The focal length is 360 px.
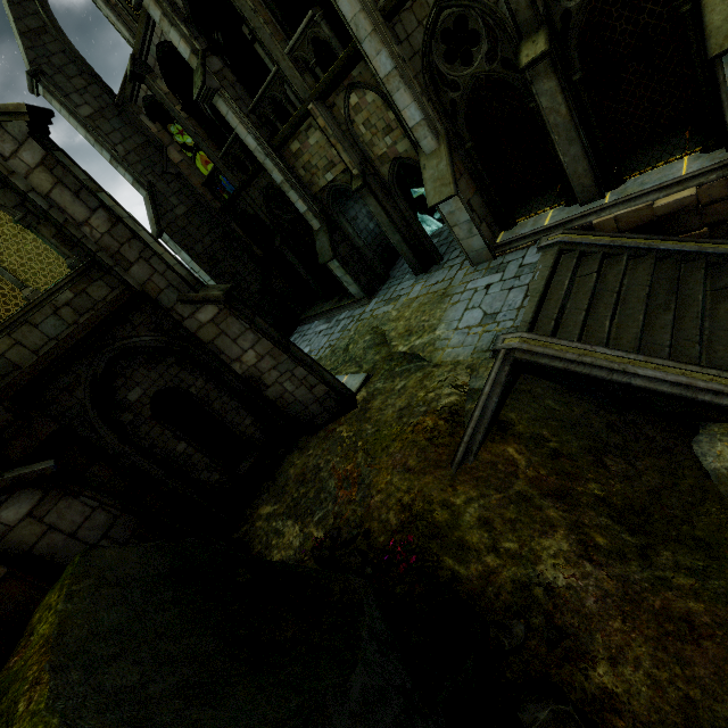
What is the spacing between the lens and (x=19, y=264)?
11000 millimetres

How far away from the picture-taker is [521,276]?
31.3 ft

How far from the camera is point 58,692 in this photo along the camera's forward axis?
274 cm

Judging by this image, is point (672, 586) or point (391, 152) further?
point (391, 152)

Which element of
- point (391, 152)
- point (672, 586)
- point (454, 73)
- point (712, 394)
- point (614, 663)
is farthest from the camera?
point (391, 152)

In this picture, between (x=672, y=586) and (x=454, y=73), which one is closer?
(x=672, y=586)

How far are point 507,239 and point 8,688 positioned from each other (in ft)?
40.8

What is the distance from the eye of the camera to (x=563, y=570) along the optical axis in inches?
195

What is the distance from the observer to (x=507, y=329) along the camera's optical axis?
838 centimetres

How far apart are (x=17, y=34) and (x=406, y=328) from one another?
18.4m

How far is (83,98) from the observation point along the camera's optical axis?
14.7 m

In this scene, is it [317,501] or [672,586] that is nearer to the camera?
[672,586]

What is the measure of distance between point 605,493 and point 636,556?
1.07 meters

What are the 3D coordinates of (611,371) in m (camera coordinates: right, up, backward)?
(4.61, -0.14, -6.79)

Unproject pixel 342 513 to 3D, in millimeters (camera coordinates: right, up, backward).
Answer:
(-399, -2838, -6906)

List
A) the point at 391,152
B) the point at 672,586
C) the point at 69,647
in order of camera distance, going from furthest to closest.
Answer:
the point at 391,152, the point at 672,586, the point at 69,647

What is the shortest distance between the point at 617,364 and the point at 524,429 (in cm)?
206

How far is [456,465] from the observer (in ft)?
20.9

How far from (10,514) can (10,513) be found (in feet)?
0.05

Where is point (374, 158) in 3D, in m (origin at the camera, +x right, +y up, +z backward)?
(0.35, 6.64, -11.77)

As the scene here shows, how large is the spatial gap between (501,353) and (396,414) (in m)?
2.63

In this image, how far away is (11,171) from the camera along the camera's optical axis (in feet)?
21.2

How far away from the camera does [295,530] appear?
24.3 feet
